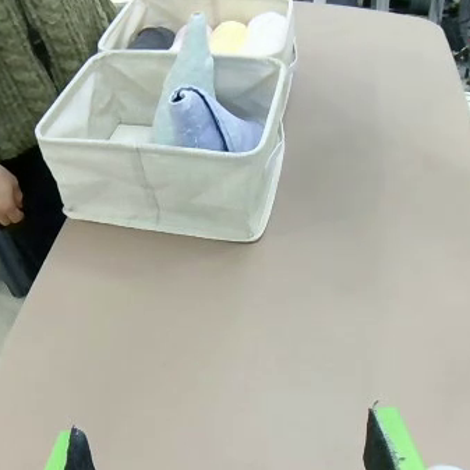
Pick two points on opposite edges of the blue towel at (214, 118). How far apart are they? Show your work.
Actual size ~ 5.5 cm
Edges: (211, 150), (217, 101)
Size in pixels = sqrt((217 - 211)**2 + (150 - 101)**2) = 49 px
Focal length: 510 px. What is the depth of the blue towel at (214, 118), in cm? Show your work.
Depth = focal length * actual size / size in pixels = 510 * 5.5 / 49 = 57.2 cm
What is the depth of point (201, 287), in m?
0.593
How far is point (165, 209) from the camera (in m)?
0.614
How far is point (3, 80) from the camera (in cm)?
69.0
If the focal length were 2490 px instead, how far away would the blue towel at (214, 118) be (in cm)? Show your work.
Depth = focal length * actual size / size in pixels = 2490 * 5.5 / 49 = 279.5 cm
